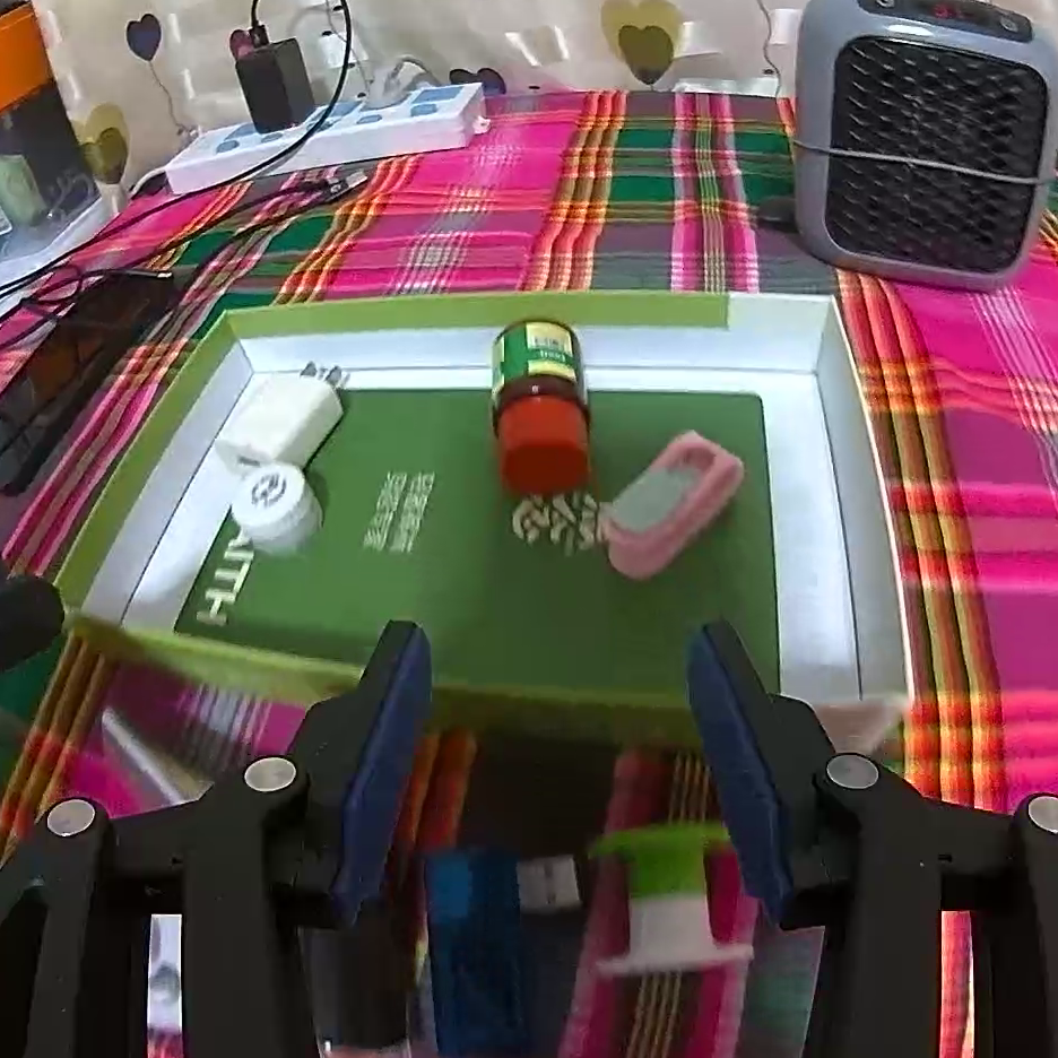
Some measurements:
object width the red lid (inches):
1
Euclidean the red lid at (543,438)–the grey fan heater at (926,96) (inches):
8
